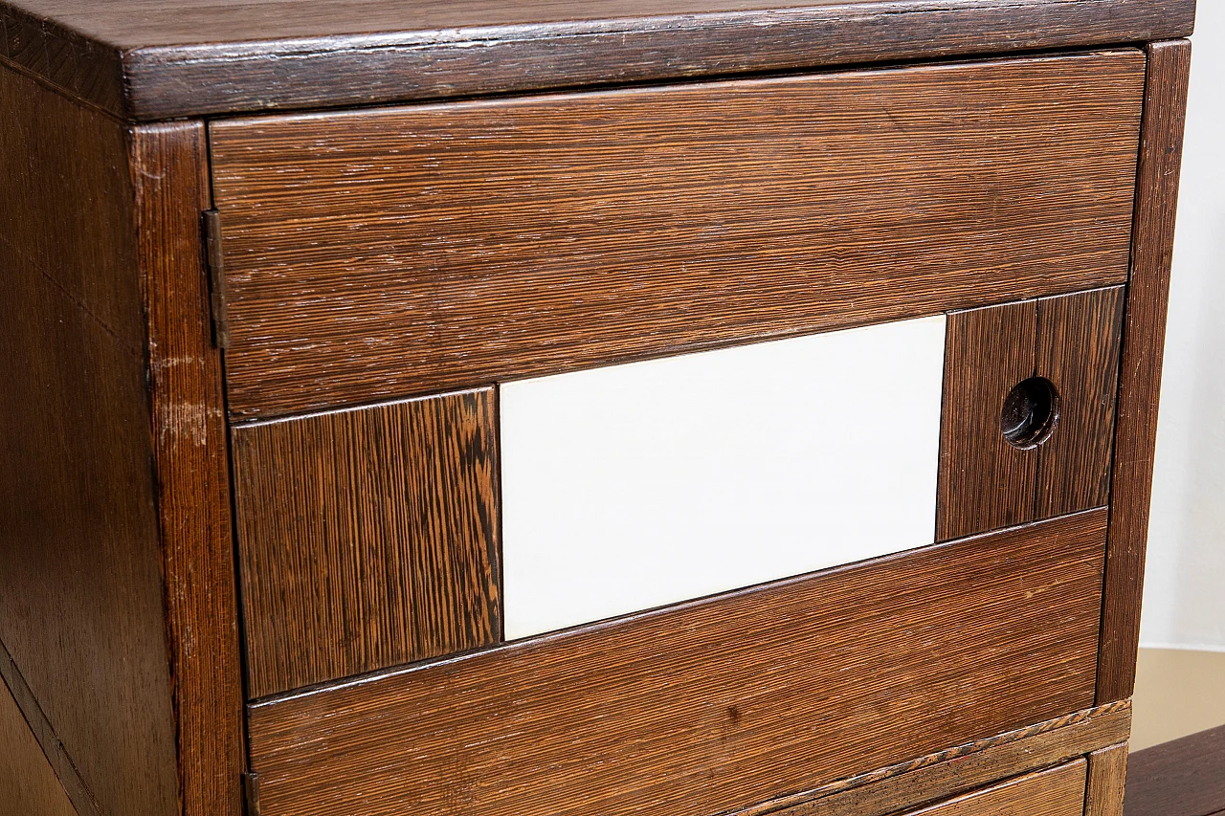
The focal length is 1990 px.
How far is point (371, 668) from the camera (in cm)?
77.4
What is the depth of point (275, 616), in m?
0.75
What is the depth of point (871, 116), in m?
0.81
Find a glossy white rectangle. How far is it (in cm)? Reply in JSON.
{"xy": [716, 471], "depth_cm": 82.4}
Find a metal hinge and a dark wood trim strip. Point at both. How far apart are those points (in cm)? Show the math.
Metal hinge: at (215, 275), depth ≈ 70.5 cm
Dark wood trim strip: at (1141, 364), depth ≈ 92.1 cm
Difference in the image plane ≈ 38.7 cm
Depth difference = 92.1 − 70.5 = 21.6 cm
Straight-line distance = √(difference in the image plane² + depth difference²) = √(38.7² + 21.6²) = 44.3 cm
